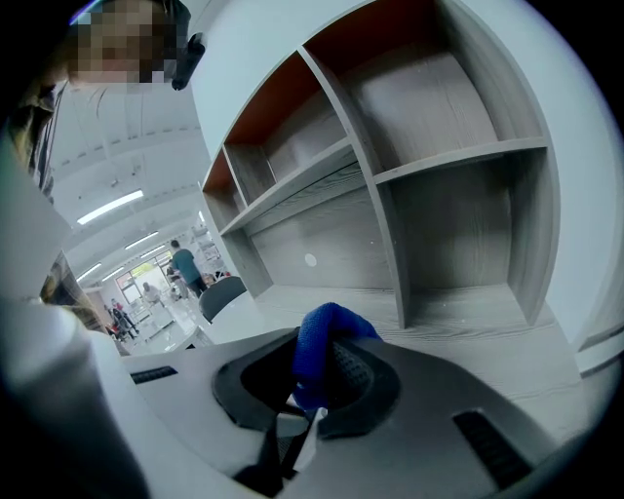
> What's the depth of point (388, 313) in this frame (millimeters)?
296mm
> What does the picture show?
A gripper holds a soft-looking blue item in front of an empty grey wood-grain shelf unit, with people in a bright room in the background.
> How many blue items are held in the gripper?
There is one blue item held in the gripper.
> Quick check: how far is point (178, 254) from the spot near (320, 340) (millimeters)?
3934mm
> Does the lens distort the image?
Yes, it's a wide fisheye view with curved lines and dark corners.
